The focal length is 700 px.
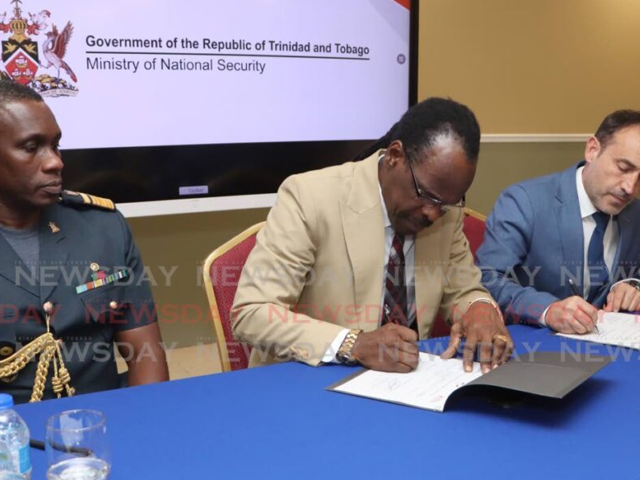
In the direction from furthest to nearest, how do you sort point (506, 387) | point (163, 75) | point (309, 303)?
point (163, 75)
point (309, 303)
point (506, 387)

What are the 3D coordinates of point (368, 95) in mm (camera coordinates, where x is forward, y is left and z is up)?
(3573, -249, 742)

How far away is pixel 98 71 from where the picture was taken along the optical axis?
9.63ft

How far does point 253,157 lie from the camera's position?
3.36m

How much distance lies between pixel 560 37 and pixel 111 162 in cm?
315

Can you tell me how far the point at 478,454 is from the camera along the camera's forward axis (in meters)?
1.12

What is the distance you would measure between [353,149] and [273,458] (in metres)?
2.63

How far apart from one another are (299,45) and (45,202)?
6.41ft

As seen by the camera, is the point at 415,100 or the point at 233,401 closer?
the point at 233,401

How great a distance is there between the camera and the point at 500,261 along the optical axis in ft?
7.08

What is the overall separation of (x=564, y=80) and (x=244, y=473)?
4343 millimetres

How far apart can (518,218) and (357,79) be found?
159cm

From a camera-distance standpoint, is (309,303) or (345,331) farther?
(309,303)

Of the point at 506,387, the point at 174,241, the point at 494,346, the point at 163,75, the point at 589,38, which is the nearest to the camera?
the point at 506,387

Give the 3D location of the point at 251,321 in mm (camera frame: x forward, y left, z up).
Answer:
(1652, 164, -193)

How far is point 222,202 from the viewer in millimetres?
3312

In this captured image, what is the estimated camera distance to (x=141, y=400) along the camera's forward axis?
133 cm

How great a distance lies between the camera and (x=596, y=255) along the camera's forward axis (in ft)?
7.18

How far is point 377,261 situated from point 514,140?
310 centimetres

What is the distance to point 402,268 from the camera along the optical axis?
1.85 m

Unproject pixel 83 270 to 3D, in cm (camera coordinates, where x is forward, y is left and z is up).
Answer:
(178, 61, -8)

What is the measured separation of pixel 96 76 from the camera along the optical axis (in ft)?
9.63
